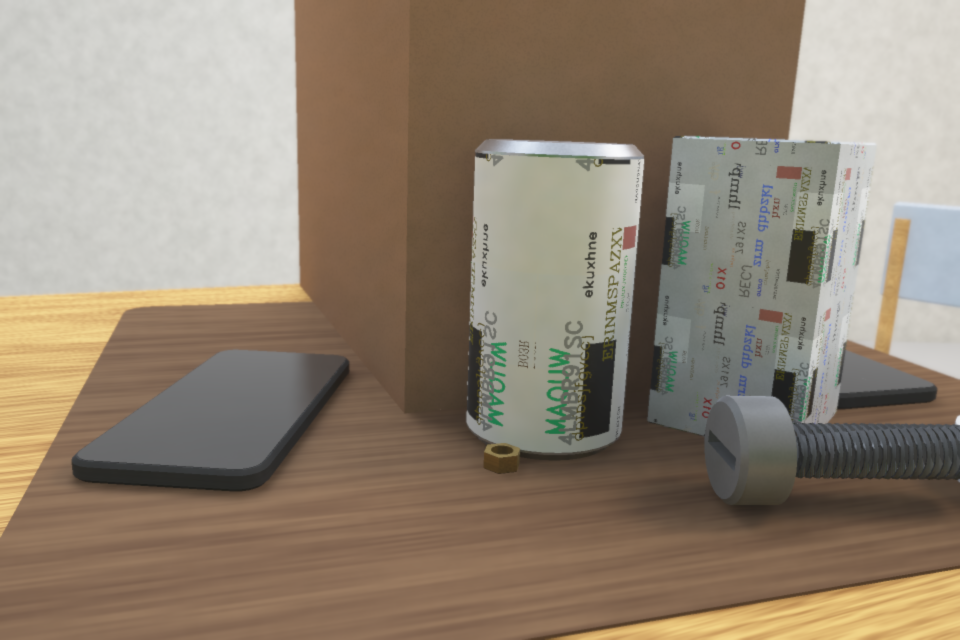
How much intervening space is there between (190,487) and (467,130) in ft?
0.588

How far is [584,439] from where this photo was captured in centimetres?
30.5

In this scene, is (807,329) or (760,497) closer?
(760,497)

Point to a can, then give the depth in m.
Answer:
(552, 294), 0.288 m

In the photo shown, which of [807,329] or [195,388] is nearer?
[807,329]

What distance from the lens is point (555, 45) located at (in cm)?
33.9

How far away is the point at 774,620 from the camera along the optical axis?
0.213 metres

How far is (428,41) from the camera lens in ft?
1.044

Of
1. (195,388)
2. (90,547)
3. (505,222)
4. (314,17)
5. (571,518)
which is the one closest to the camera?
(90,547)

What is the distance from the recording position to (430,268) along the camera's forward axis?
0.341 meters

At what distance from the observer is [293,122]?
353.7 centimetres

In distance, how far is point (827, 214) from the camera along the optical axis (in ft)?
0.962

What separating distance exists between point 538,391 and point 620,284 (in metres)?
0.051

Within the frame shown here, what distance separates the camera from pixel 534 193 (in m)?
0.281

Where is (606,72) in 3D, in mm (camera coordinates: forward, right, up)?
(350, 57, 111)

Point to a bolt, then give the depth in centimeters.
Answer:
(814,450), 26.9 centimeters

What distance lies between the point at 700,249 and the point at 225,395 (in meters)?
0.214

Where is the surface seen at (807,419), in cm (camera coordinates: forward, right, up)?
(32.1, 13.4, -4.1)

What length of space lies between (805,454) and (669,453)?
0.201 feet
